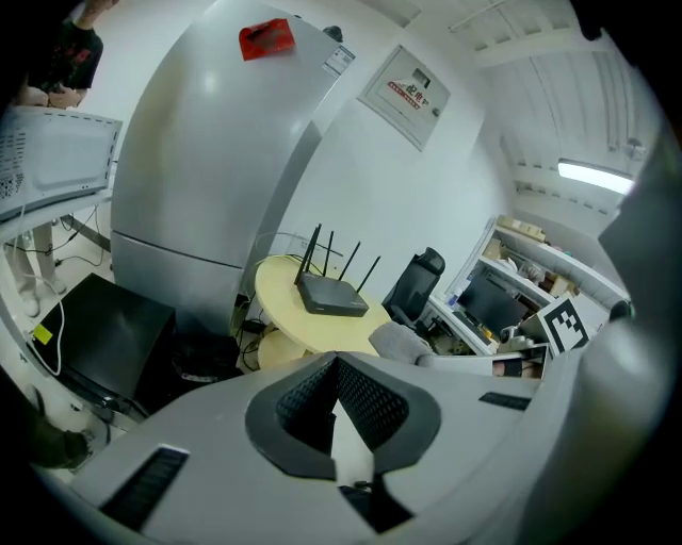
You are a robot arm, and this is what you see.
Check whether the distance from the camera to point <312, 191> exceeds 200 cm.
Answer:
No
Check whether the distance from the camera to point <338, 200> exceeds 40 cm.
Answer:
Yes
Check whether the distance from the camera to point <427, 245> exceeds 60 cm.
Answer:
Yes
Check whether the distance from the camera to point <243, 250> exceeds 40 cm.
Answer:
Yes
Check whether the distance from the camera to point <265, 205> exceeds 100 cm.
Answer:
No
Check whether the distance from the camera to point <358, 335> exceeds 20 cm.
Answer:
Yes
